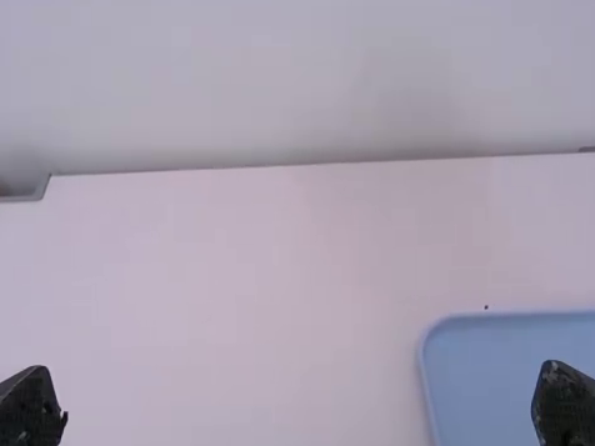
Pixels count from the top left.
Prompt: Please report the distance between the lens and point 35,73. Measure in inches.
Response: 15.9 inches

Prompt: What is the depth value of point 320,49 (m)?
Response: 0.398 metres

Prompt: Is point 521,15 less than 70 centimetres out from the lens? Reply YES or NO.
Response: YES

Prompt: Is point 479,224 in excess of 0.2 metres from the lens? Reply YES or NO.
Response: YES

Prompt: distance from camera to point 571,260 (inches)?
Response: 15.9 inches

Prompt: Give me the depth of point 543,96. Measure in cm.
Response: 44.6 centimetres

